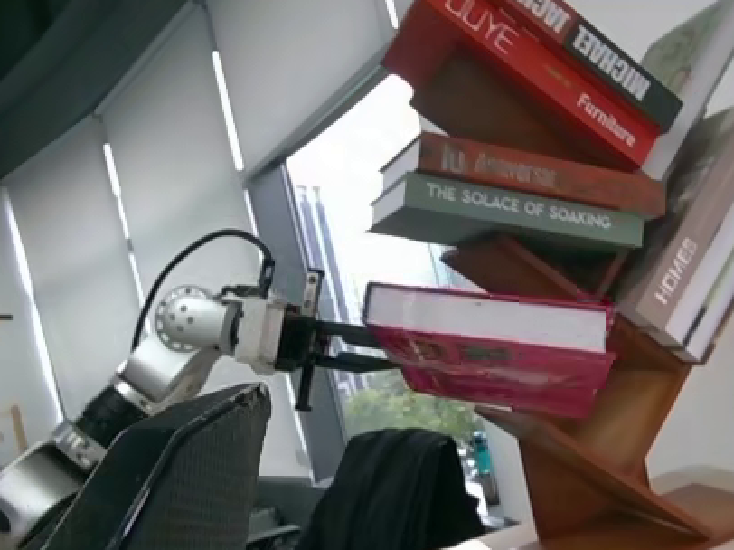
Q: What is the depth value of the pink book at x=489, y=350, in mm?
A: Close to 528 millimeters.
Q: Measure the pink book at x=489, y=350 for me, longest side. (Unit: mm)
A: About 177 millimeters.
